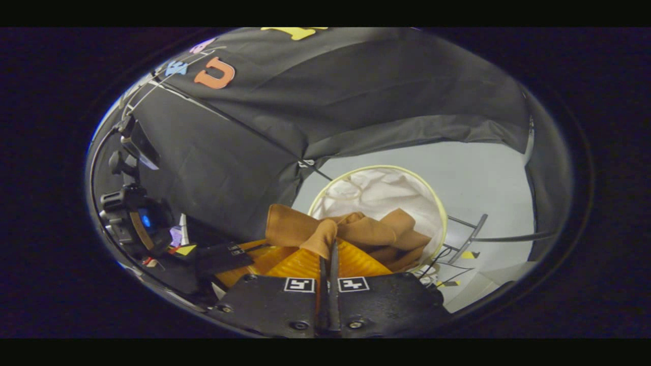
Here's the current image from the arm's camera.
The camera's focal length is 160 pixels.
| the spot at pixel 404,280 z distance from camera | 64 mm |
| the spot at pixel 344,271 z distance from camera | 89 mm |
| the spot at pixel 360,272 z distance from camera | 87 mm |
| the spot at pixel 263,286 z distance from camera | 62 mm |
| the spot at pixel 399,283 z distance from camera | 62 mm |
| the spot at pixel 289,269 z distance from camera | 91 mm |
